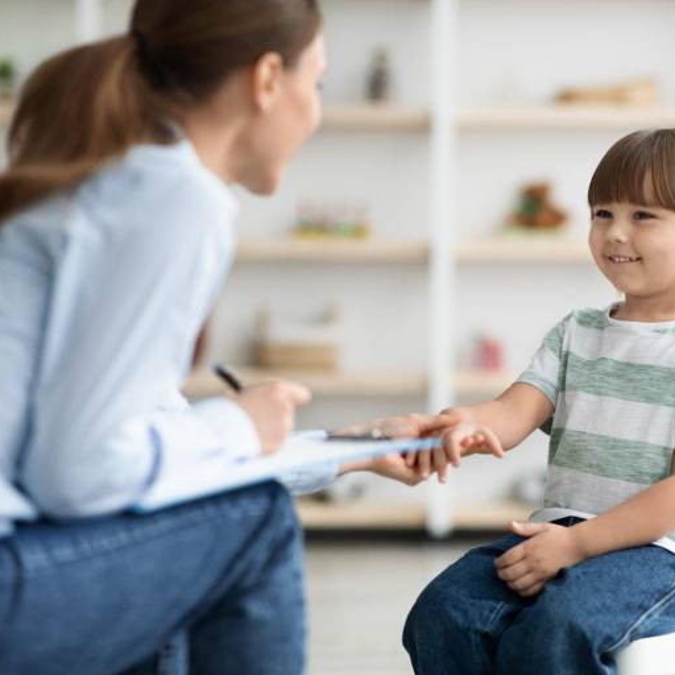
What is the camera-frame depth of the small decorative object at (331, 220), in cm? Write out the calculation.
Edge pixels: (295, 219), (370, 224)
Physical span parallel to the image plane: about 22.4 cm
Span in pixels = sqrt((370 - 295)^2 + (224 - 219)^2) = 75 px
Focal length: about 2700 px
Depth = focal length * physical span / span in pixels = 2700 * 22.4 / 75 = 806.4 cm
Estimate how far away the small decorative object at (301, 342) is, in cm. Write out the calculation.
Edge pixels: (251, 341), (341, 341)
Physical span parallel to the image plane: about 26.2 cm
Span in pixels = 341 - 251 = 90 px
Depth = focal length * physical span / span in pixels = 2700 * 26.2 / 90 = 786.0 cm
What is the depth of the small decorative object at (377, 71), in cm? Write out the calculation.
Edge pixels: (380, 46), (375, 103)
Physical span parallel to the image plane: about 16.7 cm
Span in pixels = sqrt((380 - 375)^2 + (103 - 46)^2) = 57 px
Depth = focal length * physical span / span in pixels = 2700 * 16.7 / 57 = 791.1 cm
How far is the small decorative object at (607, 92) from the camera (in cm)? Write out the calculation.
Edge pixels: (555, 93), (660, 93)
Physical span parallel to the image plane: about 30.5 cm
Span in pixels = 660 - 555 = 105 px
Depth = focal length * physical span / span in pixels = 2700 * 30.5 / 105 = 784.3 cm
